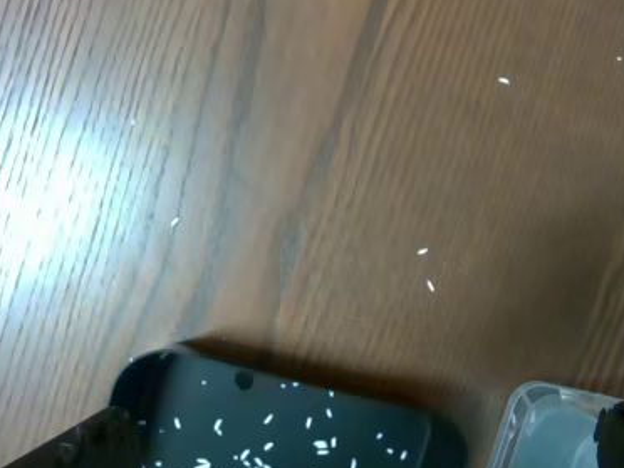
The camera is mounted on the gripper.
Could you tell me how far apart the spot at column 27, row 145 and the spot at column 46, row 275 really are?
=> About 71 mm
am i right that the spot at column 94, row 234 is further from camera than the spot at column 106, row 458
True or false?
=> True
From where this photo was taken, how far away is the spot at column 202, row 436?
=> About 314 mm
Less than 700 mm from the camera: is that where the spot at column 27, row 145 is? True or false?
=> True
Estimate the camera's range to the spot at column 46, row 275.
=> About 309 mm
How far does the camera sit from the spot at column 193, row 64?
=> About 310 mm
